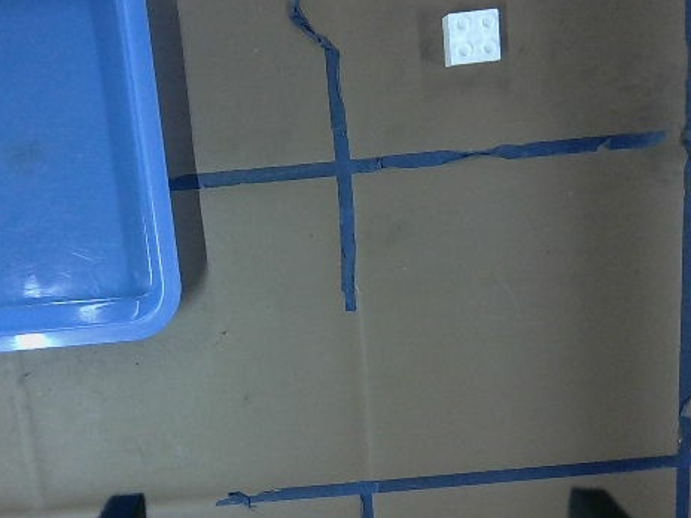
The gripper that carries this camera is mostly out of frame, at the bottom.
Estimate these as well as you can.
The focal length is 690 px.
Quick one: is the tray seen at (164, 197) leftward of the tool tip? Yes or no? yes
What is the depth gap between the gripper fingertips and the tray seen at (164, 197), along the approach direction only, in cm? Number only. 29.8
